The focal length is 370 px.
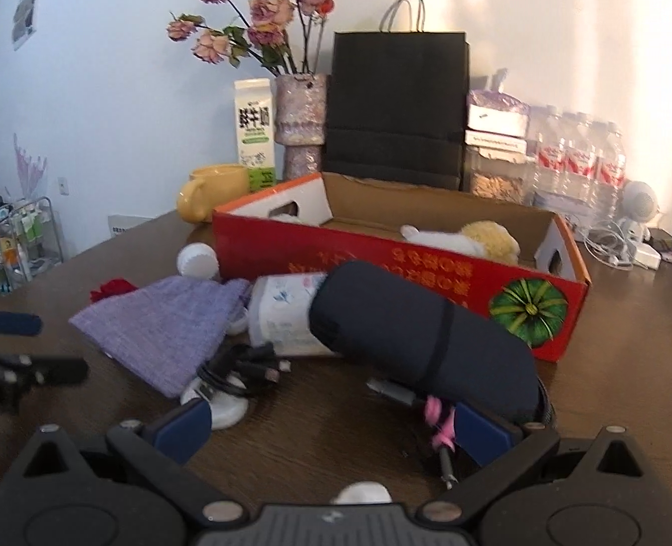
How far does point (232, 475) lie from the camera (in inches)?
6.51

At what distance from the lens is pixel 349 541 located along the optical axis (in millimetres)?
43

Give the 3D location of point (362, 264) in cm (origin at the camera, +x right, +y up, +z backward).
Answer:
(1.6, 0.5, -22.2)

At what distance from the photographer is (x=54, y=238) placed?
1.50m

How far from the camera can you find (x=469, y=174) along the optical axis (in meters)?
0.61

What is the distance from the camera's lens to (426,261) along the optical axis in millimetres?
264

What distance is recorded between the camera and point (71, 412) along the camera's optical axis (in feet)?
0.63

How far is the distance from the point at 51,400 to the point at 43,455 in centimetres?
20.8

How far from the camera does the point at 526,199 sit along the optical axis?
0.59 metres

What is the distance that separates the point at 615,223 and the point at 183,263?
732 mm

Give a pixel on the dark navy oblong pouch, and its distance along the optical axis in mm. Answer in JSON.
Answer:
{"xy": [423, 332], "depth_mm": 187}

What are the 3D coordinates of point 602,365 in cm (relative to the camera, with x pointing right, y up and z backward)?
(22.4, -7.0, -24.7)

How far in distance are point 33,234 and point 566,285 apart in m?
1.89

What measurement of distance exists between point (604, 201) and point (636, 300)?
30.0 centimetres

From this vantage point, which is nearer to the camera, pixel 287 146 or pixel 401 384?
pixel 401 384

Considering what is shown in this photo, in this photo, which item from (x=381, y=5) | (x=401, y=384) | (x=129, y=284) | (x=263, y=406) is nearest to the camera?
(x=401, y=384)

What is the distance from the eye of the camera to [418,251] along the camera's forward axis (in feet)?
0.87

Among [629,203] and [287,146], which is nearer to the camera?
[629,203]
